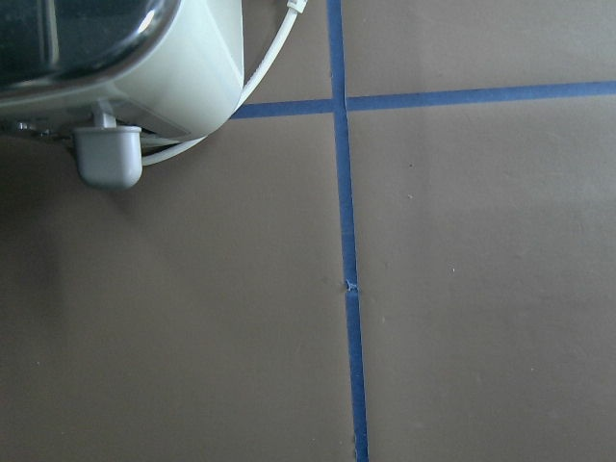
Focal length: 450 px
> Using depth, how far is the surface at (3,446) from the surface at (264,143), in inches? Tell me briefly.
My estimate is 11.9 inches.
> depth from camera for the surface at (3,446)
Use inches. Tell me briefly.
The depth is 13.2 inches.
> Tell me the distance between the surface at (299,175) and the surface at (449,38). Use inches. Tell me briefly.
They're about 5.7 inches apart.
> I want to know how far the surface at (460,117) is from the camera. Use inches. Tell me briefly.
The depth is 12.8 inches.
